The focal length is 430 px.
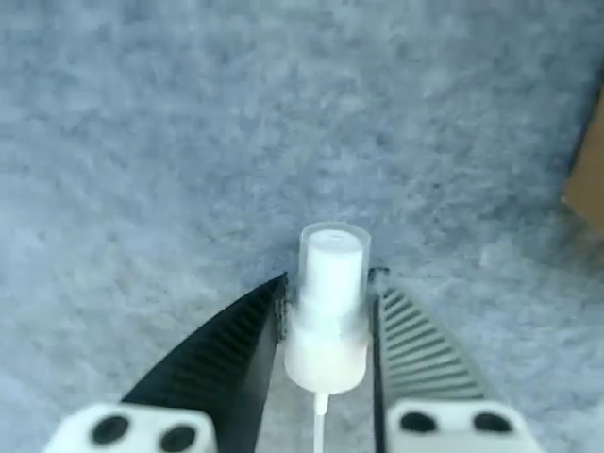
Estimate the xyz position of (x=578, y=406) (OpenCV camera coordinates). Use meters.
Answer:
(0.089, 0.058, 0.136)

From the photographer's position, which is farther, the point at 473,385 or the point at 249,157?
the point at 249,157

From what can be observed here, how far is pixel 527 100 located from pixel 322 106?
48 mm

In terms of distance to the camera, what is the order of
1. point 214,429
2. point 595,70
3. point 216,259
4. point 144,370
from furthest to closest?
point 144,370 > point 216,259 > point 595,70 > point 214,429

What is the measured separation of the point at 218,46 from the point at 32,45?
0.05 metres

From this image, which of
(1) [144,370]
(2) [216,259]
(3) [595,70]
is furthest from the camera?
(1) [144,370]

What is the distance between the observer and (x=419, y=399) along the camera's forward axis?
82 mm

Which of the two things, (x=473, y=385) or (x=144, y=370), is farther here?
(x=144, y=370)

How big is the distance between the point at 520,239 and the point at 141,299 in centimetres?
11.2

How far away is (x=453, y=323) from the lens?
0.13m

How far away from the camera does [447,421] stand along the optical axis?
0.08 m

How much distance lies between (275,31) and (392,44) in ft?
0.09

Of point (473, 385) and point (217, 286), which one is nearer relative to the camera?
point (473, 385)

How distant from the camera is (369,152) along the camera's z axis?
10.9 cm

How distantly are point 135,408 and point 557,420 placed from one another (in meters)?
0.13

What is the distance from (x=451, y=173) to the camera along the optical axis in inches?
4.33

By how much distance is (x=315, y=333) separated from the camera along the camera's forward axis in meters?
0.12

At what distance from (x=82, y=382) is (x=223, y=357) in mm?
83

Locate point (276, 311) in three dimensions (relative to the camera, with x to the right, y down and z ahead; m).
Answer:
(-0.007, 0.024, 0.121)

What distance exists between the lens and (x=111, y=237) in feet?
0.41

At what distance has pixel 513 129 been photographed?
104mm

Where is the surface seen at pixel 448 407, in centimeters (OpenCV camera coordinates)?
(2.7, 3.4, 7.9)

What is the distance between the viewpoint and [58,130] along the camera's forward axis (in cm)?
11.2
